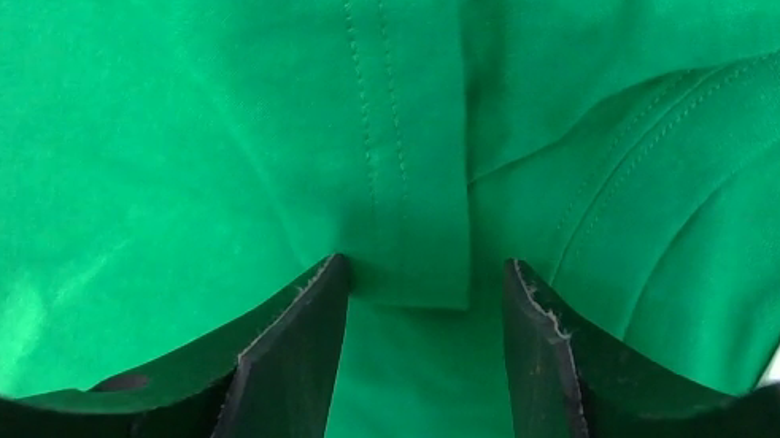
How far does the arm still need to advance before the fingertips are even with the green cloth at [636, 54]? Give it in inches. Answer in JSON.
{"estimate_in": 1.1}
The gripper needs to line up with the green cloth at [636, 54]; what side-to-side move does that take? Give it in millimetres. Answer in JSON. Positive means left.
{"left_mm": -46}
